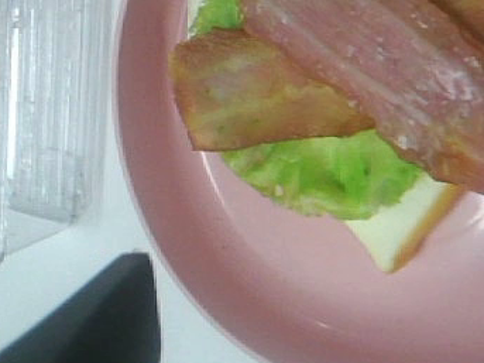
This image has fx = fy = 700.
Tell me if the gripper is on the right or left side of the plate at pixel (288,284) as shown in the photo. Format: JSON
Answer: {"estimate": "right"}
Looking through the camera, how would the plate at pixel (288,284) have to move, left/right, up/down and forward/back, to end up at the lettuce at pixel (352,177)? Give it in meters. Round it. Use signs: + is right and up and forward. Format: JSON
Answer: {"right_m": 0.02, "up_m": 0.05, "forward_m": -0.04}
